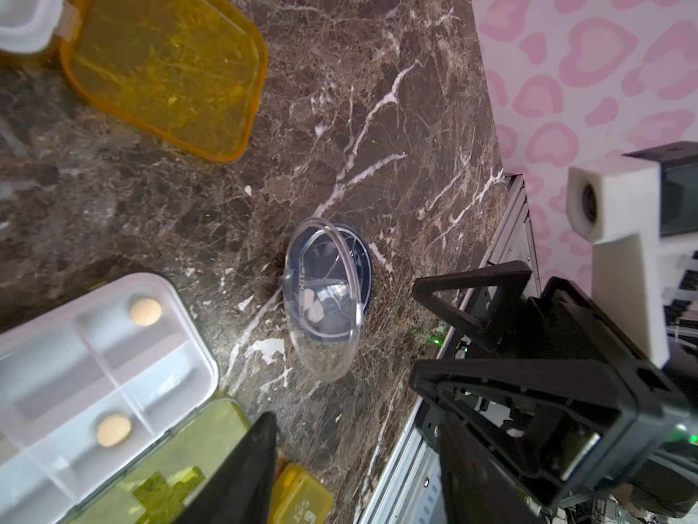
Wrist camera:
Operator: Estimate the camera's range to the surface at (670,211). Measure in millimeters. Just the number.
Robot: 115
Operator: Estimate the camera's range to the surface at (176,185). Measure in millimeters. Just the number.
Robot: 144
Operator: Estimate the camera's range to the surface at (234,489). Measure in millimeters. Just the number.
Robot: 64
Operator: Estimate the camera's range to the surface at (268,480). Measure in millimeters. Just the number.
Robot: 85
